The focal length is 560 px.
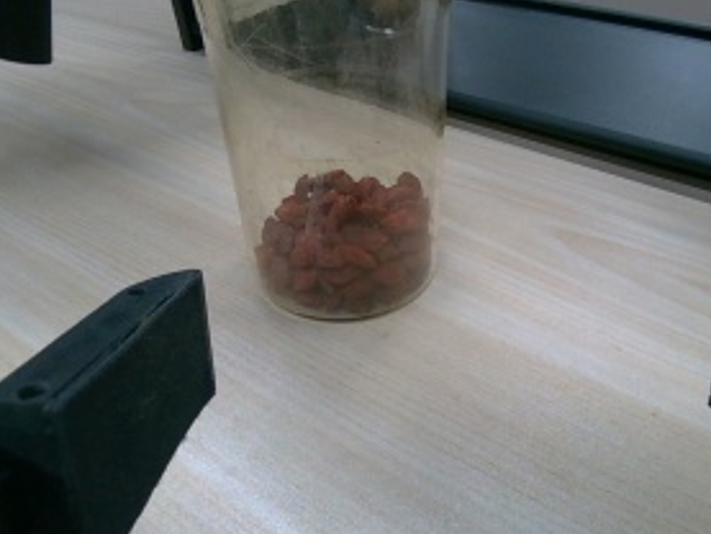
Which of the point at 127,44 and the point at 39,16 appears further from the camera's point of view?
the point at 127,44

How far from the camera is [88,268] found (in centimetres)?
20.8

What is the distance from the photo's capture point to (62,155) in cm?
27.7

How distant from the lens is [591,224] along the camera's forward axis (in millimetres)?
214

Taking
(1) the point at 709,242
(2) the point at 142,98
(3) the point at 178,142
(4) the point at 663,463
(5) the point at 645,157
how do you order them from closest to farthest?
1. (4) the point at 663,463
2. (1) the point at 709,242
3. (5) the point at 645,157
4. (3) the point at 178,142
5. (2) the point at 142,98

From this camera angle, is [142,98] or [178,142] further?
[142,98]

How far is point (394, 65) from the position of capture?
0.14 m

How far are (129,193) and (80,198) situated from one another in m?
0.02

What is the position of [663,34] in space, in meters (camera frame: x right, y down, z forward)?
(0.213, -0.161, 0.363)

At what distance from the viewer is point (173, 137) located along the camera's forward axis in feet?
0.94

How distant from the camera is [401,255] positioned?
0.562 feet

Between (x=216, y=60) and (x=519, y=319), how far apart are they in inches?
4.60

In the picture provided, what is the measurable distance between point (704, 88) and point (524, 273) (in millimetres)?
197

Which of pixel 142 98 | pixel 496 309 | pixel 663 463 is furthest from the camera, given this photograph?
pixel 142 98

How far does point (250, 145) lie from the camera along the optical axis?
0.15 metres

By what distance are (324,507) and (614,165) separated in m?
0.20

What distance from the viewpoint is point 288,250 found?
16.8cm

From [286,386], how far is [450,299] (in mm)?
61

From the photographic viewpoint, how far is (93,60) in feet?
1.24

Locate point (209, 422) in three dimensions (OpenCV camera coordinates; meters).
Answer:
(-0.039, 0.042, 0.155)

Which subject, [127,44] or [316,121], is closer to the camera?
[316,121]

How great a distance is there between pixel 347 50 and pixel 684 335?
0.13m

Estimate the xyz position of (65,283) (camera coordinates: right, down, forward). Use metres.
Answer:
(-0.099, 0.006, 0.202)
